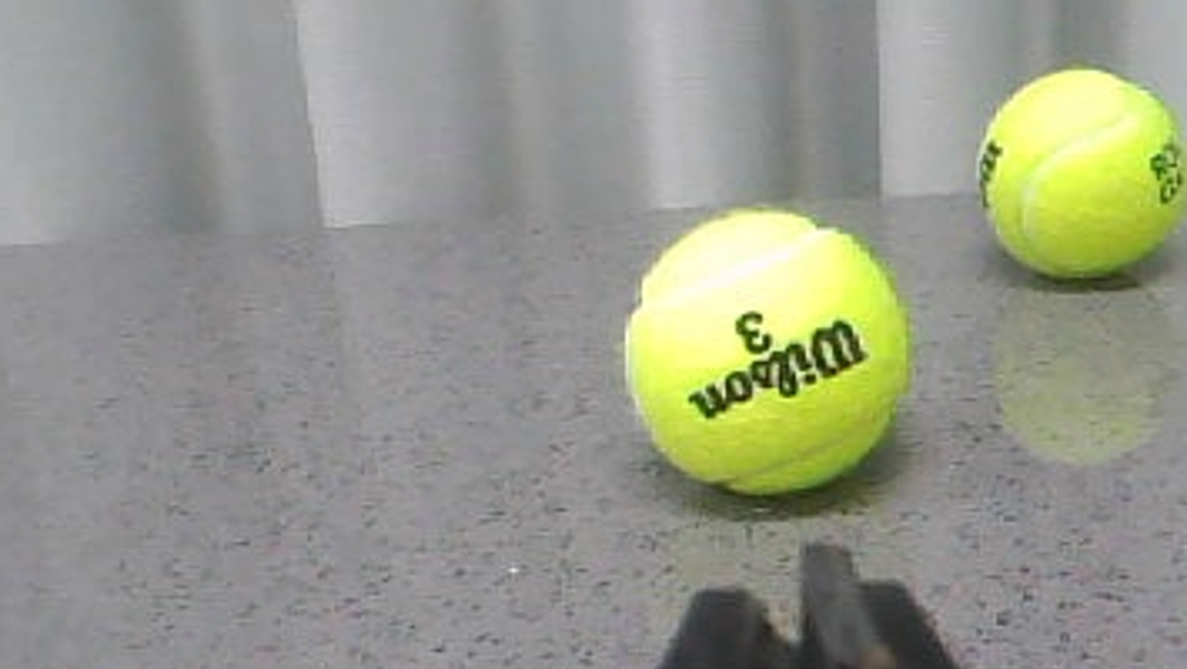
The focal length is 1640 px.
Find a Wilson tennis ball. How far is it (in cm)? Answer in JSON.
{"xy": [1081, 175], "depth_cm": 51.0}
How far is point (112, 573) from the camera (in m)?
0.381
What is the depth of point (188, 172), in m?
0.686
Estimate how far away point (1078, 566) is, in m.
0.353
